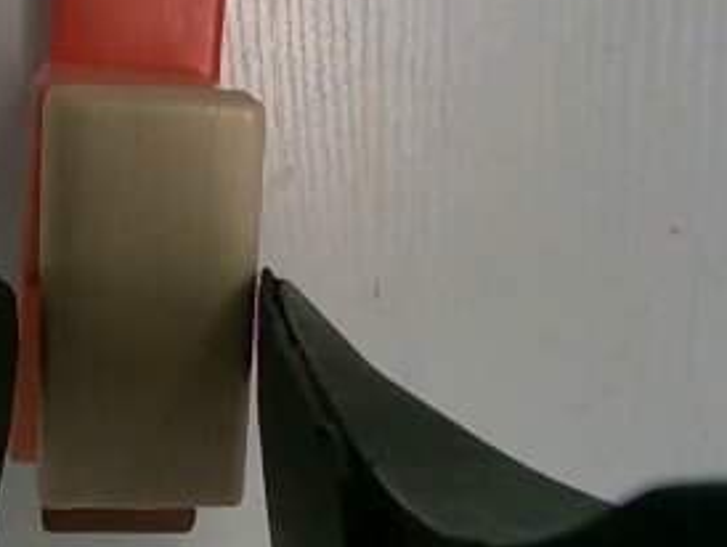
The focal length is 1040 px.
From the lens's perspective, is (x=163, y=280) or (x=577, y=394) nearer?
(x=163, y=280)

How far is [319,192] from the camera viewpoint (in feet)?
0.726

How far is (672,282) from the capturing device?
25.0 centimetres

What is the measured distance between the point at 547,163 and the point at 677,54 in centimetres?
3.6

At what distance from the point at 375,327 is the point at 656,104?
0.253 ft

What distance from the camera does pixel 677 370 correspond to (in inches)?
10.13

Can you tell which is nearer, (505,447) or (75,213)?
(75,213)

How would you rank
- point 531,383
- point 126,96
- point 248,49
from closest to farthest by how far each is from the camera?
point 126,96
point 248,49
point 531,383

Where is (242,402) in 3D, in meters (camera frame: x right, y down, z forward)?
(-0.017, 0.018, 0.149)

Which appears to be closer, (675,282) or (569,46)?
(569,46)

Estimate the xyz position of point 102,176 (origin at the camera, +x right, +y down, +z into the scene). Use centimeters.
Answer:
(-3.5, -1.3, 13.5)

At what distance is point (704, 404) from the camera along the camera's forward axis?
26.2cm

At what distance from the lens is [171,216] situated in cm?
13.9

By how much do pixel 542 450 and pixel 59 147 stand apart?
15.7 cm

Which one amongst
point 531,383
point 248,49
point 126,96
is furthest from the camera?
point 531,383

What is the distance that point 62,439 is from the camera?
0.467 feet

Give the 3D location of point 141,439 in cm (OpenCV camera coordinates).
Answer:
(-3.1, 2.3, 14.5)

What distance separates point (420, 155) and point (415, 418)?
0.435 ft

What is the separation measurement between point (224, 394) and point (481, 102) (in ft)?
0.341

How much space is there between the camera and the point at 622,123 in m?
0.235

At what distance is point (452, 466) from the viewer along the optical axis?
0.086 m

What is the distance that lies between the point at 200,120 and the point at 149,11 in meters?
0.045

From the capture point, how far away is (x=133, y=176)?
13.6cm
